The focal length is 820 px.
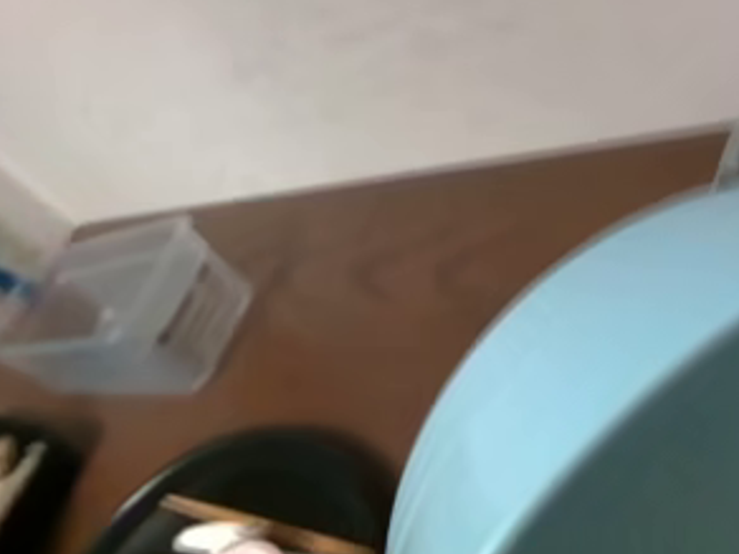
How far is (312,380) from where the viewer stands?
618 millimetres

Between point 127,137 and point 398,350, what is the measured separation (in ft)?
1.564

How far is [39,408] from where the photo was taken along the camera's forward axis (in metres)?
0.915

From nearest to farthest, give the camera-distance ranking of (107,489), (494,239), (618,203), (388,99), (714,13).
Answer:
(714,13) → (618,203) → (494,239) → (388,99) → (107,489)

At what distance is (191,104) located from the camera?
2.576ft

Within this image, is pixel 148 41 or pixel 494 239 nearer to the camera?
pixel 494 239

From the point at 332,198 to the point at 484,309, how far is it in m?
0.272

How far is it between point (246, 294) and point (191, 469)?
18.0 cm

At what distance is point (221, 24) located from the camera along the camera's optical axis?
660 mm

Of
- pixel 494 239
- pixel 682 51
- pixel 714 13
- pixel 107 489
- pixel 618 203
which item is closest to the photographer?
pixel 714 13

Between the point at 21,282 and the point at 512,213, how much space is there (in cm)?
82.0

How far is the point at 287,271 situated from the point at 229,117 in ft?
0.510

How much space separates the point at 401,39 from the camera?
1.899ft

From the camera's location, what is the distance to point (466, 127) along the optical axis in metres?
0.625

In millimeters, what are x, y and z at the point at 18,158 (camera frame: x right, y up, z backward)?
(-459, 154, -1096)

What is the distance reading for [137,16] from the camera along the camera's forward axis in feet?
2.312

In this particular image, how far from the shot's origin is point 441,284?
58.9cm

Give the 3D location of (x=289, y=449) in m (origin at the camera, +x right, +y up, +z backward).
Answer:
(-0.055, -0.120, -0.565)

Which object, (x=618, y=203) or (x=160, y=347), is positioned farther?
(x=160, y=347)

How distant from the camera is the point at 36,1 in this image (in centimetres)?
76.2

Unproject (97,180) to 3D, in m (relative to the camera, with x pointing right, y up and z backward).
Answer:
(-0.339, 0.119, -1.044)

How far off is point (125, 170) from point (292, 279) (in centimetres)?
35.3
